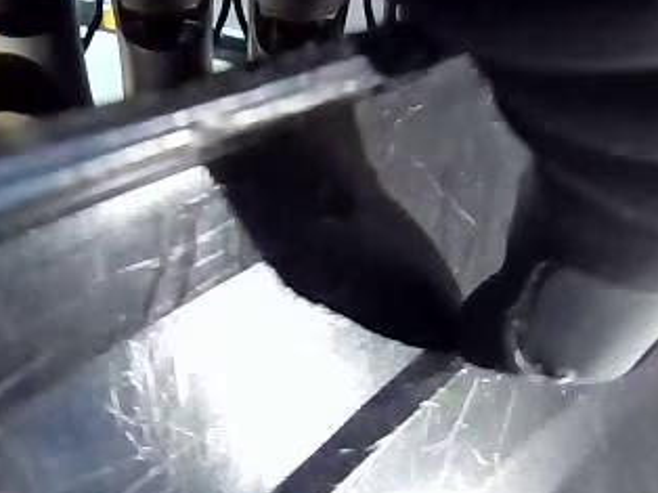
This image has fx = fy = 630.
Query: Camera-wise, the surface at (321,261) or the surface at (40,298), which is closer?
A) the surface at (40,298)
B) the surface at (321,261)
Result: A) the surface at (40,298)
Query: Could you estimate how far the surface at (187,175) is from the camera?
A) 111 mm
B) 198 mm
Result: A) 111 mm
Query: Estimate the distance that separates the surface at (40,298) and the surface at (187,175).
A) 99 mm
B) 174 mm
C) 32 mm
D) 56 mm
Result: C) 32 mm
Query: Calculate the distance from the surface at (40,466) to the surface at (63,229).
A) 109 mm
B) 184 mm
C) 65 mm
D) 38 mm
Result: D) 38 mm
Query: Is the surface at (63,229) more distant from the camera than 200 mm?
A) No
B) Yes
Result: A) No
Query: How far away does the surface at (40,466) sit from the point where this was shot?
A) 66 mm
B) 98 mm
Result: B) 98 mm
